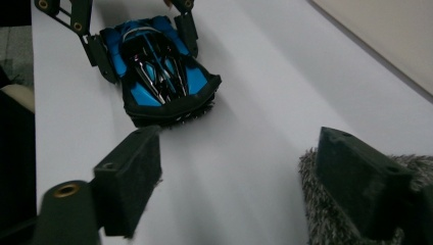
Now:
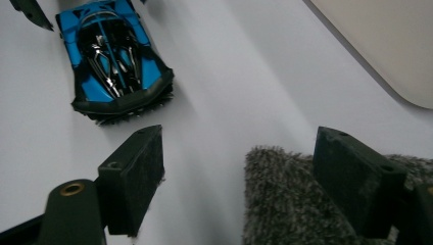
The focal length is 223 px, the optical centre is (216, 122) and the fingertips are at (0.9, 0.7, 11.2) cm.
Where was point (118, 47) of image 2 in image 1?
[163, 56]
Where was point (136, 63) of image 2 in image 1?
[180, 72]
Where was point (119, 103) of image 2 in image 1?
[170, 107]
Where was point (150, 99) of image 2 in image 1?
[200, 103]
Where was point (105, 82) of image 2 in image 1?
[152, 88]
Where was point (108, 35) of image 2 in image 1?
[154, 45]
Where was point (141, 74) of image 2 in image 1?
[186, 81]
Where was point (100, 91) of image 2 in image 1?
[148, 97]
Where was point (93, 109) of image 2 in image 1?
[144, 112]
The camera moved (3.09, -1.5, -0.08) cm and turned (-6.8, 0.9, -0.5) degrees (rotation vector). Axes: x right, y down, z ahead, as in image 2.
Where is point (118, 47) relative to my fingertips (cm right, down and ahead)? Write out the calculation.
Match in image 1: (163, 56)
Lens distortion: small
Without the rotation = (163, 56) rotated by (6.8, -0.9, 0.5) degrees = (158, 25)
Disparity in x = 158 - 118 = 40 px
Pixels from centre = 158 - 216 = -58 px
Depth = (focal length · move right - pixels from centre · move ahead) / disparity = (223 · 3.09 - (-58) · (-0.08)) / 40 = (689.07 - 4.64) / 40 = 684.43 / 40 = 17.1 cm
Right of the camera = (x - centre x) · depth / focal length = (118 - 216) · 17.1 / 223 = -7.5 cm
Down from the camera = (y - centre y) · depth / focal length = (47 - 122) · 17.1 / 223 = -5.8 cm
From the fingertips = (right, down, depth) - fingertips = (-7.5, -5.8, 17.1) - (0.9, 0.7, 11.2) = (-8.4, -6.5, 5.9) cm
If I closed now, would that point be between the fingertips? no
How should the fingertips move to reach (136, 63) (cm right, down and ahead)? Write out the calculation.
Match in image 1: (180, 72)
Lens distortion: small
Without the rotation = (180, 72) rotated by (6.8, -0.9, 0.5) degrees = (176, 43)
Disparity in x = 176 - 136 = 40 px
Pixels from centre = 176 - 216 = -40 px
Depth = (focal length · move right - pixels from centre · move ahead) / disparity = (223 · 3.09 - (-40) · (-0.08)) / 40 = (689.07 - 3.2) / 40 = 685.87 / 40 = 17.1 cm
Right of the camera = (x - centre x) · depth / focal length = (136 - 216) · 17.1 / 223 = -6.1 cm
Down from the camera = (y - centre y) · depth / focal length = (63 - 122) · 17.1 / 223 = -4.5 cm
From the fingertips = (right, down, depth) - fingertips = (-6.1, -4.5, 17.1) - (0.9, 0.7, 11.2) = (-7.0, -5.2, 5.9) cm
If I closed now, would that point be between the fingertips? no
